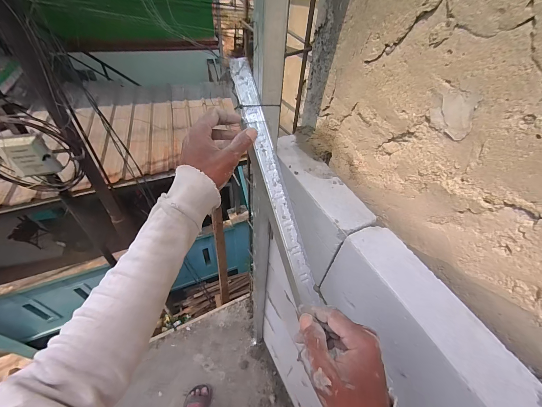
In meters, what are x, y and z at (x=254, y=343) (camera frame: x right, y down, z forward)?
(-0.091, 0.772, 1.412)

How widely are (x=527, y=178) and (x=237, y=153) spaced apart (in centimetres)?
33.2

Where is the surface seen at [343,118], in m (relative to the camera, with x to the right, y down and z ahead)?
(0.137, -0.160, 0.480)

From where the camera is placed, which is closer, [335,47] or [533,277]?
[533,277]

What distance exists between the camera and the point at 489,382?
0.268 meters

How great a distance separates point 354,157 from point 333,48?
19.3cm

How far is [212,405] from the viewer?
1.225 metres

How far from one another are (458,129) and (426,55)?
0.100 m

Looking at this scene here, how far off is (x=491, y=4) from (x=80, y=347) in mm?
528

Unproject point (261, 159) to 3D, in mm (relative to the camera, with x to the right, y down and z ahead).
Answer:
(-16, -70, 410)

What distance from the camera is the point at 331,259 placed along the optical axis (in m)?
0.444

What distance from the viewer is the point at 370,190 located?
47.9 cm

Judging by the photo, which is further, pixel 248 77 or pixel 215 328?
pixel 215 328

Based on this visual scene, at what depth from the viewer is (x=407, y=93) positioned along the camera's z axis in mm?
352

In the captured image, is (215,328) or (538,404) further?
(215,328)

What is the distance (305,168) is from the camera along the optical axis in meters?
0.482

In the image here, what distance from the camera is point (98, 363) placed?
265 mm

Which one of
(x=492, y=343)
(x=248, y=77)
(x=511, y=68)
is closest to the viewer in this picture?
(x=511, y=68)

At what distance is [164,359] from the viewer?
51.99 inches

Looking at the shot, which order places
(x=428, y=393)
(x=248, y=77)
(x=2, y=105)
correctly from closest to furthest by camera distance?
(x=428, y=393) → (x=248, y=77) → (x=2, y=105)

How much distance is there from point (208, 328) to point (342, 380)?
4.525ft

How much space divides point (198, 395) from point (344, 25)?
1.496 meters

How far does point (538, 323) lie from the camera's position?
0.986ft
